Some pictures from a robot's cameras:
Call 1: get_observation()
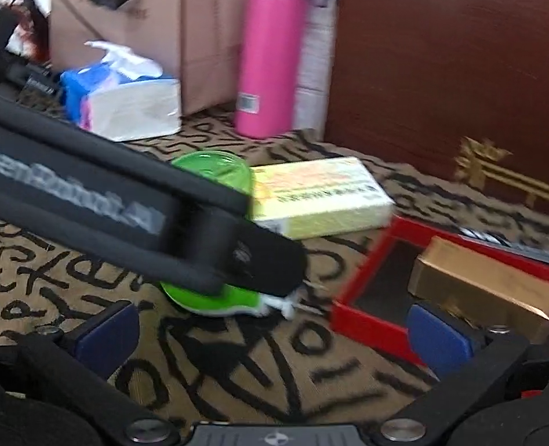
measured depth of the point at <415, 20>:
37cm.
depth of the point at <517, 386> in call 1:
8cm.
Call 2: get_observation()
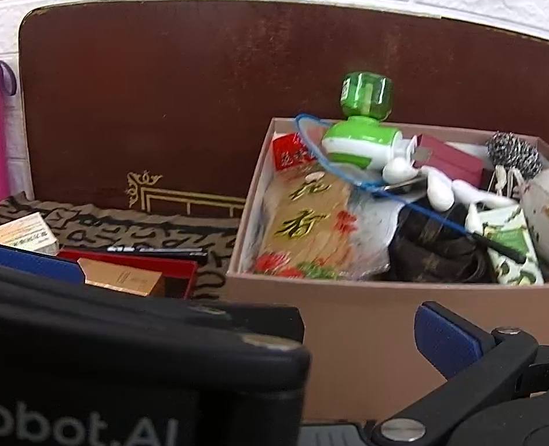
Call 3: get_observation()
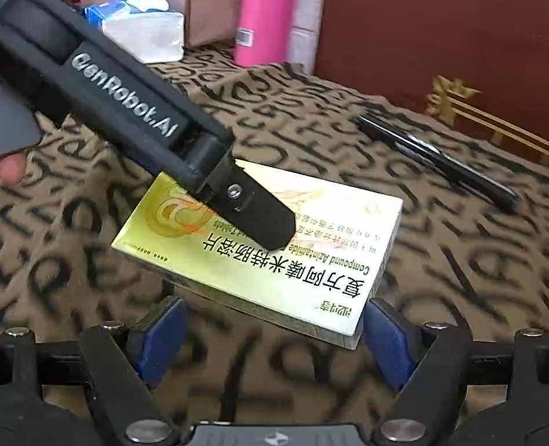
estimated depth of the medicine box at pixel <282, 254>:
15cm.
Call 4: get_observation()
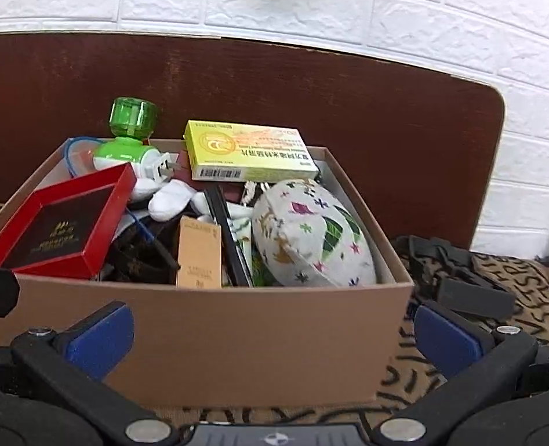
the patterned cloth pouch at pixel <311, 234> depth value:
27cm.
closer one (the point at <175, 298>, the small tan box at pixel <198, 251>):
The point at <175, 298>.
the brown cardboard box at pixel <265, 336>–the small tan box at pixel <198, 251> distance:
7cm.
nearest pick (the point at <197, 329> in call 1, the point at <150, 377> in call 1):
The point at <150, 377> in call 1.
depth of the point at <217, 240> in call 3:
17cm.
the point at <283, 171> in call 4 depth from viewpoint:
41cm.
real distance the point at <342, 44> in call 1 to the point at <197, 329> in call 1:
34cm.
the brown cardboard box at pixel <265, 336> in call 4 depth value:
27cm.
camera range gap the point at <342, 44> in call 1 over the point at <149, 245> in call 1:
34cm.
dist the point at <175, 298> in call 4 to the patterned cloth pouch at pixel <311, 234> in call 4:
9cm.
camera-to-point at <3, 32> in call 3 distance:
9cm.
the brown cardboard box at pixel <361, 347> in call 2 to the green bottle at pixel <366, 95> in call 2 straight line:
22cm.
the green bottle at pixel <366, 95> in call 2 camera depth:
35cm.
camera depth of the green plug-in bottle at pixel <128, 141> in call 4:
39cm.
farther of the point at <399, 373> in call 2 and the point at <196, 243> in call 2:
The point at <196, 243> in call 2.
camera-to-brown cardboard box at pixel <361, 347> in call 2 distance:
22cm.
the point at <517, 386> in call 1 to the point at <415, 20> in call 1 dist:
38cm.
